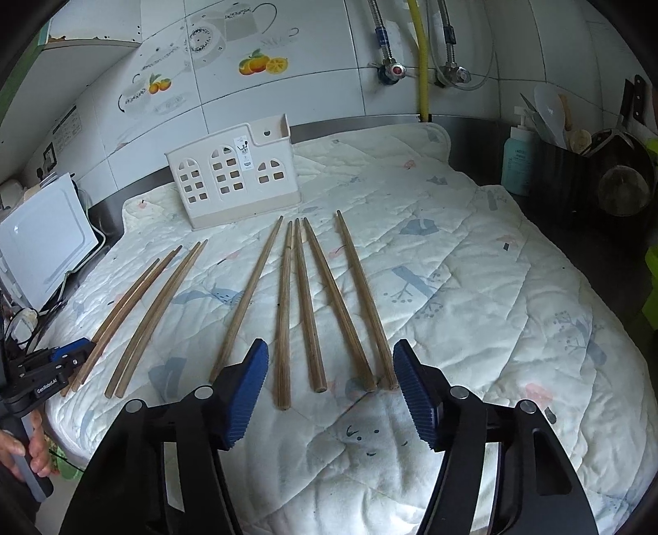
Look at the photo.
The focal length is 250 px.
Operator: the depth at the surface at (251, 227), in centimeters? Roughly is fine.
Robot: 34 cm.
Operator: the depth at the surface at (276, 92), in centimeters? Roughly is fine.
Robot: 40 cm.
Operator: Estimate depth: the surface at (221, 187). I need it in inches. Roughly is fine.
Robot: 13 in.
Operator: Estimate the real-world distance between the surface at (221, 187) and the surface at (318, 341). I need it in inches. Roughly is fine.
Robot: 11 in.
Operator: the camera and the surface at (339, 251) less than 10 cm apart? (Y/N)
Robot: N.
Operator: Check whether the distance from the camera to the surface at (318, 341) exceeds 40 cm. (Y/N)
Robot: N.
